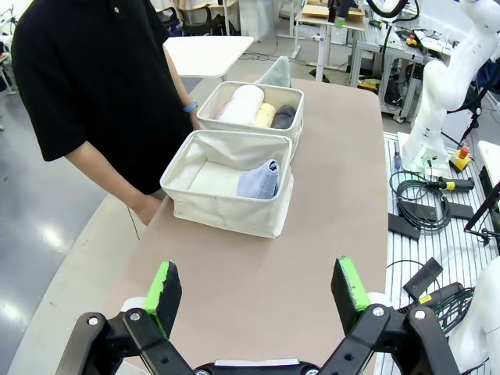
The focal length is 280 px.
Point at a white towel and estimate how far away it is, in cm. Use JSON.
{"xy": [240, 111], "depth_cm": 78.3}
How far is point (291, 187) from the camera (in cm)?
75.9
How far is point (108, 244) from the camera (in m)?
1.693
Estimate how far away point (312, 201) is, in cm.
73.0
